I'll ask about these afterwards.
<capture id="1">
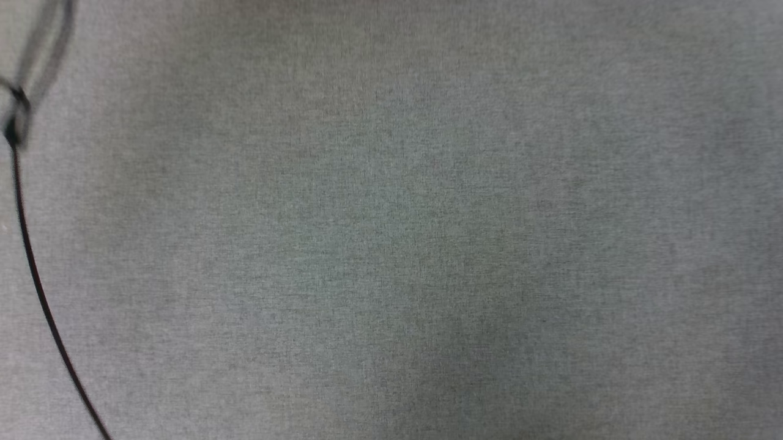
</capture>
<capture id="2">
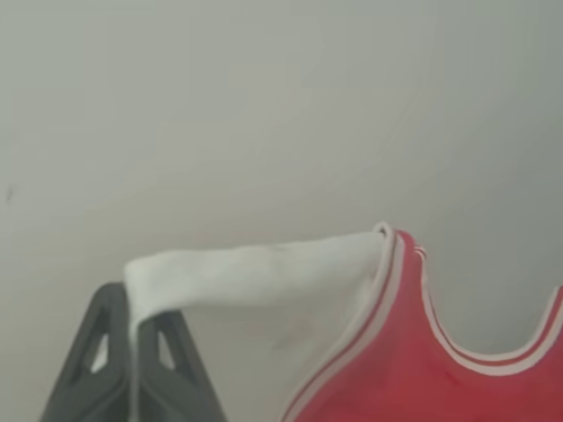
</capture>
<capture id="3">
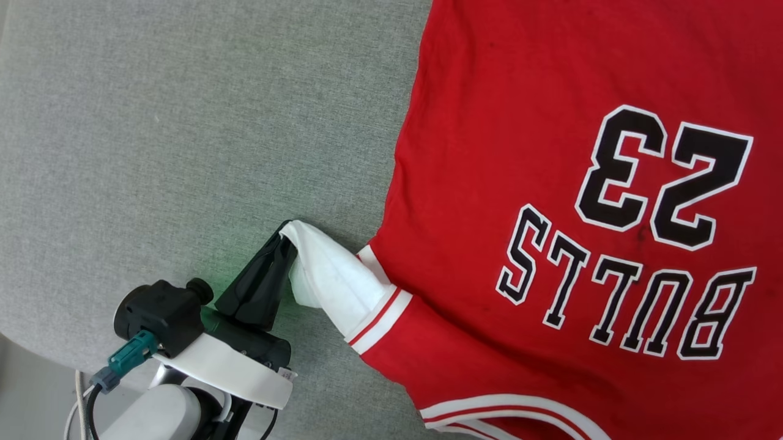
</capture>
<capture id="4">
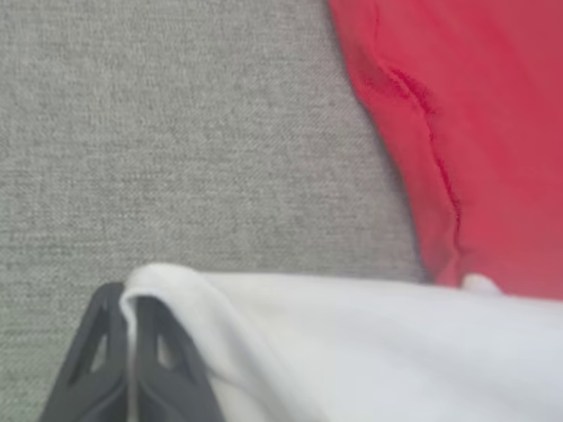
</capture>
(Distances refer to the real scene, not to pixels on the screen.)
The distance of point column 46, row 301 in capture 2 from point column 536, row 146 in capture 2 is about 35.9 centimeters.
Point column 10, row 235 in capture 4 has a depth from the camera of 11.1 centimeters.
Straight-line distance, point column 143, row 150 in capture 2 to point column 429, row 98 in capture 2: 18.8 centimeters.
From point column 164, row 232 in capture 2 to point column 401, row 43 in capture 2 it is 18.0 centimeters.
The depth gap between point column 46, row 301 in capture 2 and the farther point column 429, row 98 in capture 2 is 8.0 centimeters.
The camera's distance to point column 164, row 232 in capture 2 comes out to 32.5 centimeters.
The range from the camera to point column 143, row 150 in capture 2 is 30.2 centimeters.
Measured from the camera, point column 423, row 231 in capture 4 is 14.2 centimeters away.
